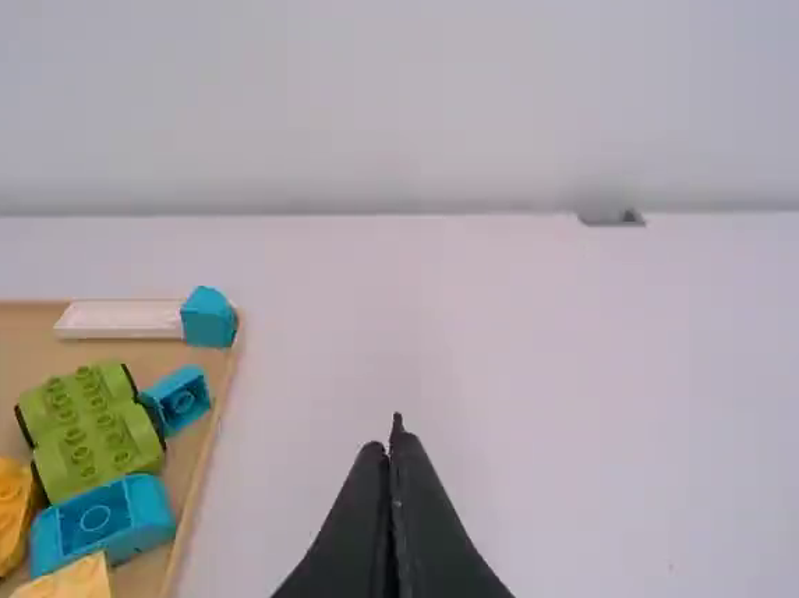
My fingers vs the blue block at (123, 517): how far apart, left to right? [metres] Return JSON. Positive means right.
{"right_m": -0.13}
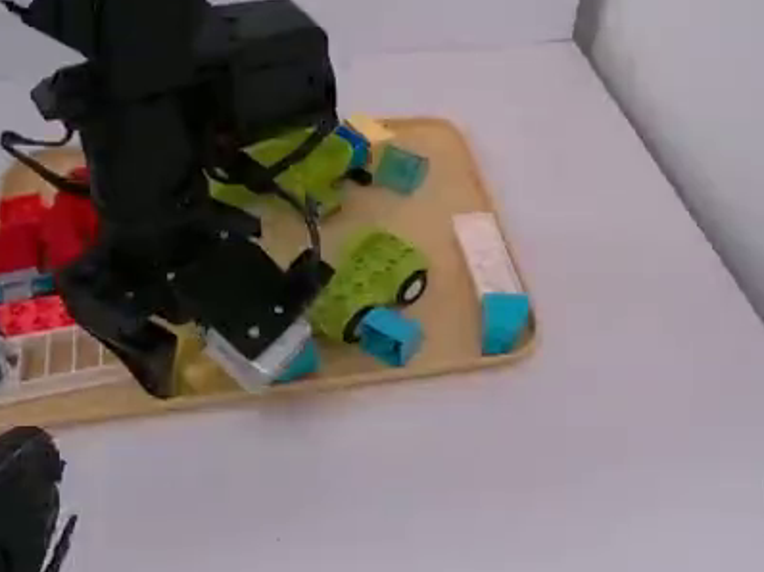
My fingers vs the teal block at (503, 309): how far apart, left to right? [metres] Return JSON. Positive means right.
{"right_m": 0.06}
